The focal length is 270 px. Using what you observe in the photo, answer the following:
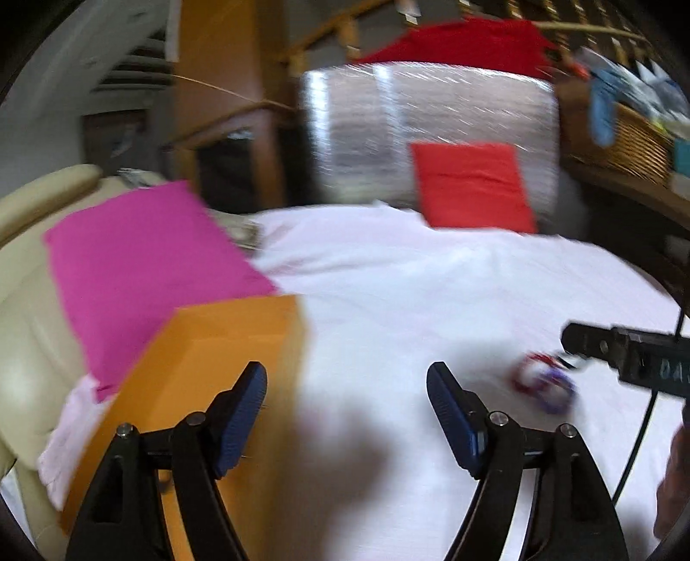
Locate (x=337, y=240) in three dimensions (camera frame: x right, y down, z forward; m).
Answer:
(-0.018, -0.125, 0.575)

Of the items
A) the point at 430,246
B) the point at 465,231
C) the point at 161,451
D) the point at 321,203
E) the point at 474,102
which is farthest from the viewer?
the point at 321,203

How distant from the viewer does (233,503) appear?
6.15 inches

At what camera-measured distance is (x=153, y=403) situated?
25.5 cm

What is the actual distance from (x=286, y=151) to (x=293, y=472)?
955 millimetres

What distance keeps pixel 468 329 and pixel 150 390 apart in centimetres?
42.3

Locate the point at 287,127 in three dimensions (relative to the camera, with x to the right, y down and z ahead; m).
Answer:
(-0.214, -0.628, 0.823)

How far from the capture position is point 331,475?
184 mm

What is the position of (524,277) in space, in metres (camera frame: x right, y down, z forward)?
(0.330, -0.036, 0.407)

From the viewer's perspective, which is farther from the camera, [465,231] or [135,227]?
[465,231]

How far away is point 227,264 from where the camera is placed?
17.55 inches

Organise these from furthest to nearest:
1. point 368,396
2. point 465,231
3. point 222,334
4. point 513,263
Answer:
point 465,231, point 513,263, point 222,334, point 368,396

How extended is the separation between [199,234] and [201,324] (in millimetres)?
189

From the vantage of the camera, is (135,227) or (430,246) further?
(430,246)

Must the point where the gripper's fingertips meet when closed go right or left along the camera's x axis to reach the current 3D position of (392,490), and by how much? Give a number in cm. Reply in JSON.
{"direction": "right", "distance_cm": 3.8}

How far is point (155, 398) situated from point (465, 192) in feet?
2.96

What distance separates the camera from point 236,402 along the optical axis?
0.08 metres

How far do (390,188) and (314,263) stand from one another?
573 mm

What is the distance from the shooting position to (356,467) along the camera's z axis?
0.19 meters

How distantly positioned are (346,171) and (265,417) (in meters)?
0.96

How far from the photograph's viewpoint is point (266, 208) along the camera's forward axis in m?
0.86

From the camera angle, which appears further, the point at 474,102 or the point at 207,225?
the point at 474,102

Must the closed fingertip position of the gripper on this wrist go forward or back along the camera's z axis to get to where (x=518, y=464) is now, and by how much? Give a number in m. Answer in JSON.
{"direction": "back", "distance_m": 0.081}

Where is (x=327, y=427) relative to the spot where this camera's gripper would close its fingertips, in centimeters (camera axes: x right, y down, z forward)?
(-1.6, 8.7, 9.7)

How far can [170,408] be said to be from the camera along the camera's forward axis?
9.85 inches

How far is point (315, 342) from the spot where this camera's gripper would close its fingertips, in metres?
0.21

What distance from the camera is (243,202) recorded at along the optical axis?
0.87 m
